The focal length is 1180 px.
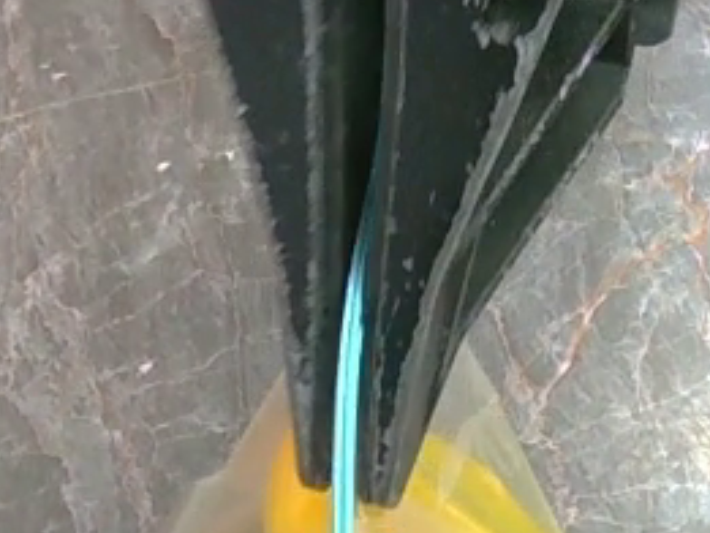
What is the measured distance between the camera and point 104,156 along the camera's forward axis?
16.73 inches

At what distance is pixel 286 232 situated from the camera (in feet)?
0.503

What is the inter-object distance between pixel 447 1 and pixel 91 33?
33.3cm

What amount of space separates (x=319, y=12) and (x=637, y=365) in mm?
249

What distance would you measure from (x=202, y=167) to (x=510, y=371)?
0.130 m

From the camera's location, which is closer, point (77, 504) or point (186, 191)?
point (77, 504)

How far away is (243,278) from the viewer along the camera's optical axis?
1.308 ft

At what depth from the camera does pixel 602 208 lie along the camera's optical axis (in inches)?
15.07

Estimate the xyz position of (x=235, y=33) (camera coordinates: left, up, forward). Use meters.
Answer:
(0.014, 0.027, 0.143)

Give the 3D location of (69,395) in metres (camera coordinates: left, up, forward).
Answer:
(0.097, -0.044, 0.396)

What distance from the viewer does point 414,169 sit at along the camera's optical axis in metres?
0.144

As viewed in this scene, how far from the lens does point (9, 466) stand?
0.392m

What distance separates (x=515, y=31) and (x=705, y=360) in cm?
25.0

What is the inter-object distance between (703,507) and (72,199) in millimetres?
237

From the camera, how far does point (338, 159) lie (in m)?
0.149

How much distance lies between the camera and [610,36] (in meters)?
0.181

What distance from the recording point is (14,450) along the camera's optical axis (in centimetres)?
39.3

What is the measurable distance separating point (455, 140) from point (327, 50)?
1.8 centimetres

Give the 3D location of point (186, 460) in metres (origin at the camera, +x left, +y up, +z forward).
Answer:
(0.055, -0.064, 0.380)
